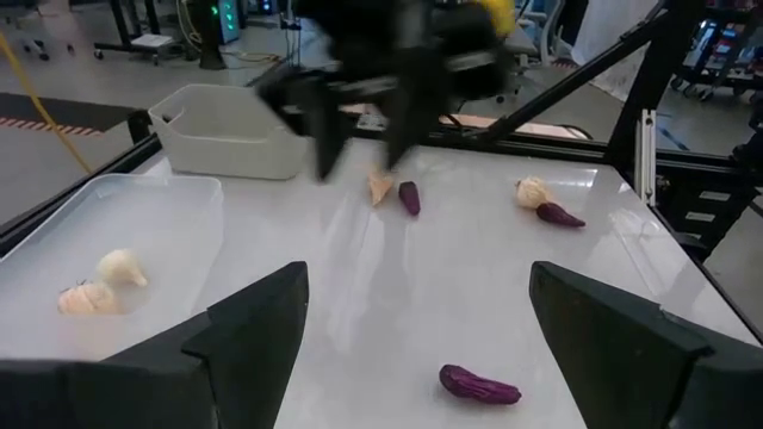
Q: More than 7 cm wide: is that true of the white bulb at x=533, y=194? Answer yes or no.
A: no
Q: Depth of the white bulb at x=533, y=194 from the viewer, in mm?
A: That's 509 mm.
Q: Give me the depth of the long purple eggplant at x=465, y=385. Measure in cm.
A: The long purple eggplant at x=465, y=385 sits about 28.1 cm away.
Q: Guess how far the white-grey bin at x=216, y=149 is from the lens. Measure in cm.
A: 50.5 cm.
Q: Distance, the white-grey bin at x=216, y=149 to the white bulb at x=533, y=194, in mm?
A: Somewhere around 422 mm.
